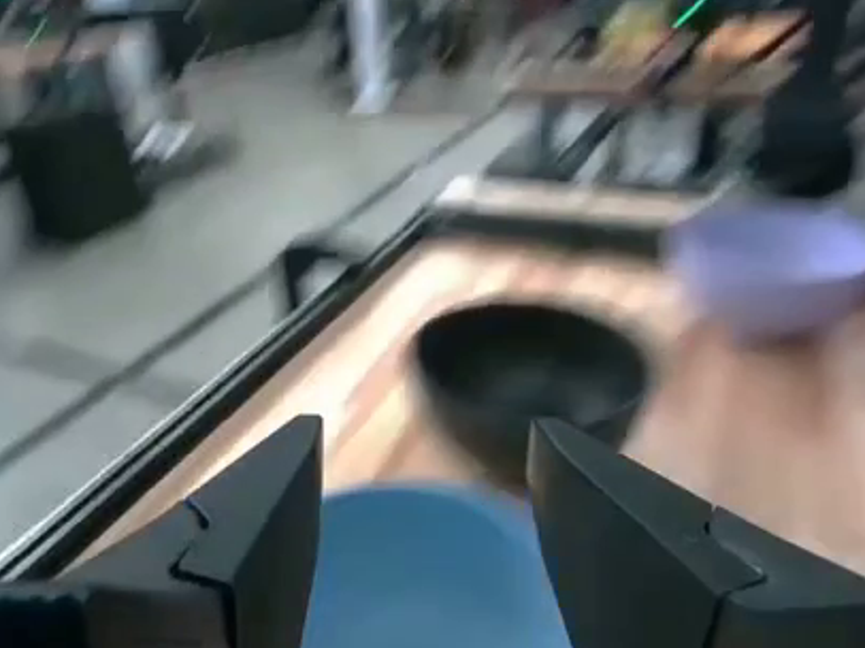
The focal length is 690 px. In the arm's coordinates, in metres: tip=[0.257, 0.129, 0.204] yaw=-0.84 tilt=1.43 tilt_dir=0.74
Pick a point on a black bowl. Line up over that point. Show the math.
Black bowl: at (520, 361)
Going straight down, the gripper lands: below the image
Error right in the image: about 0.072 m
Error up in the image: about 0.319 m
Image right, in the arm's axes = (cos(yaw), sin(yaw)) = (cos(-0.84), sin(-0.84)) = (0.667, -0.745)
Image up, in the arm's axes = (-sin(yaw), cos(yaw)) = (0.745, 0.667)
Move = error right * image right + error up * image up = 0.072 * (0.667, -0.745) + 0.319 * (0.745, 0.667) = (0.286, 0.159) m
Goal = tip + move = (0.257, 0.129) + (0.286, 0.159) = (0.543, 0.288) m
Length of the move = sqrt(0.286^2 + 0.159^2) = 0.327 m
Lined up before the move (within 0.02 m)? 0.327 >= 0.02, so no
